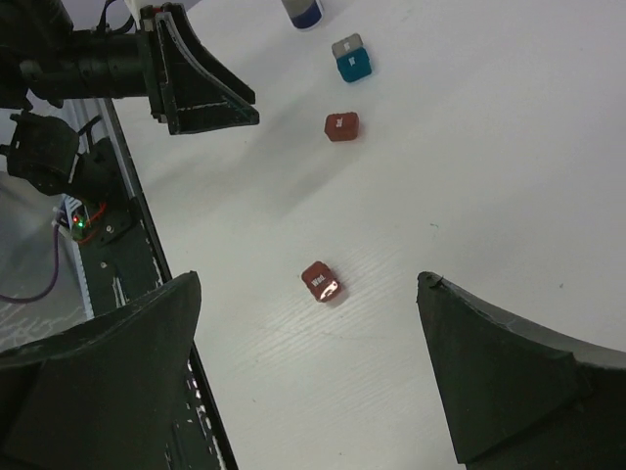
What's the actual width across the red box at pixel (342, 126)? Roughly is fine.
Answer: 0.04 metres
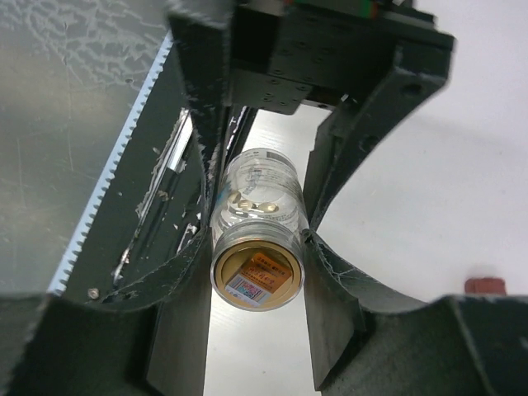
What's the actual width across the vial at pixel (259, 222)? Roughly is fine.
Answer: 0.04 metres
